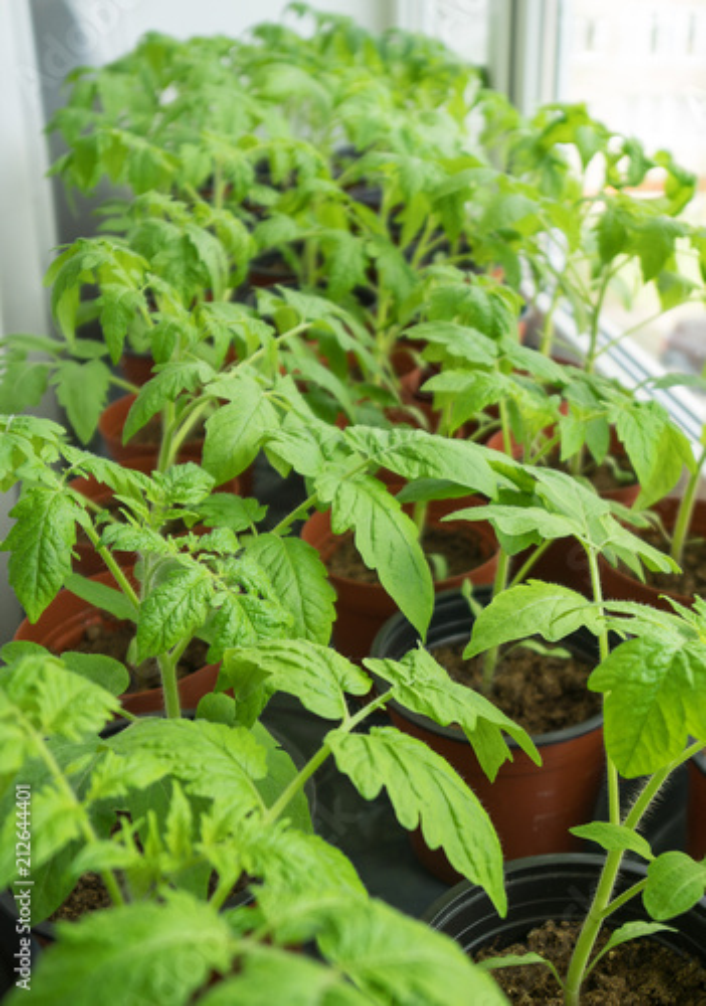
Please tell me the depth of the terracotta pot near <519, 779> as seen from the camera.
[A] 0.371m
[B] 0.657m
B

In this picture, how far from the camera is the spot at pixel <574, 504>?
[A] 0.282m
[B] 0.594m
B

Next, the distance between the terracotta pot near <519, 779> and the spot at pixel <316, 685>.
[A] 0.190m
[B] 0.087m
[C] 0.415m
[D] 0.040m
A

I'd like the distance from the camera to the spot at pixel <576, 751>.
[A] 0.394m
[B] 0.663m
B

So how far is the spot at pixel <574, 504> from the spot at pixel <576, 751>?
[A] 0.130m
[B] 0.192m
A

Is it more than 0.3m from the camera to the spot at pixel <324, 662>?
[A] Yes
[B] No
A

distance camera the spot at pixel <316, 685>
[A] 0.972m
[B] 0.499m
B

